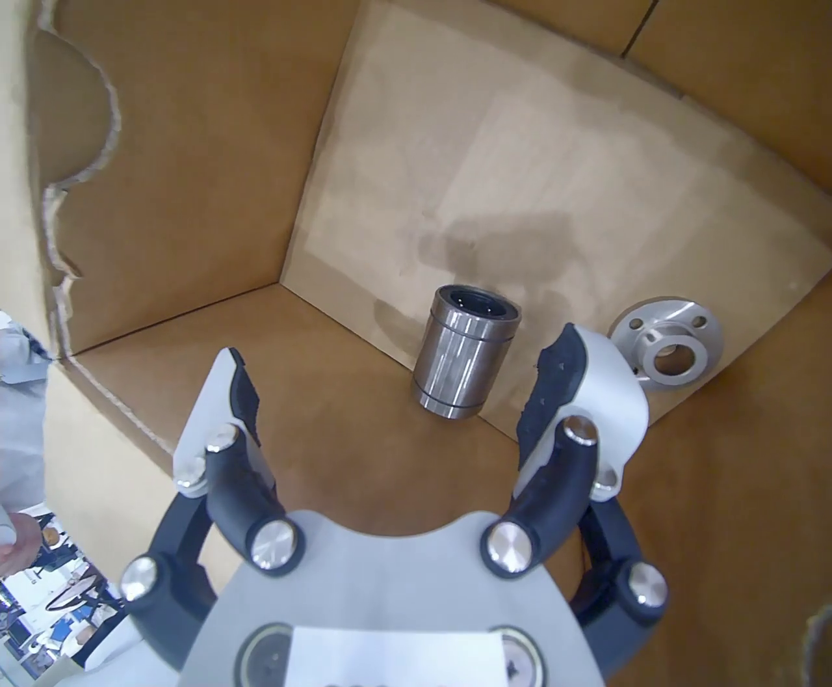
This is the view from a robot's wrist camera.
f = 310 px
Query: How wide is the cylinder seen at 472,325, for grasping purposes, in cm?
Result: about 4.4 cm
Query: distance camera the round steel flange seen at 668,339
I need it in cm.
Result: about 16.0 cm
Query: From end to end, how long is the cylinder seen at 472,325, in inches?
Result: about 3.0 in
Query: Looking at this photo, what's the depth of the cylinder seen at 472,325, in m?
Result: about 0.152 m
